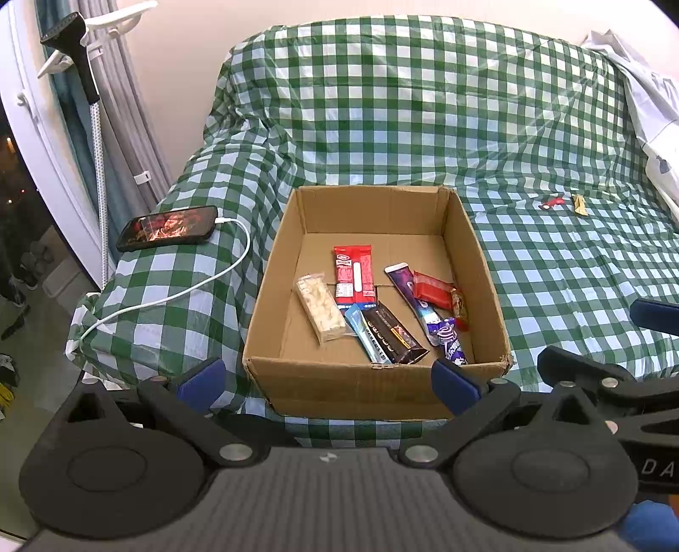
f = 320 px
- Assess if the open cardboard box located at x=374, y=384 is at a larger distance from the camera than the spot at pixel x=388, y=464. (yes/no)
It may not be in the frame, in which case answer "NOT_FOUND".
- yes
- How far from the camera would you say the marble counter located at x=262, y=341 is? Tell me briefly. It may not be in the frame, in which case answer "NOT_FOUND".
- NOT_FOUND
- Compute the depth of the red-white bar located at x=353, y=275 in camera coordinates. Use a full sentence. It may not be in the frame, in which case answer "NOT_FOUND".
- The camera sees the red-white bar located at x=353, y=275 at a depth of 488 millimeters.
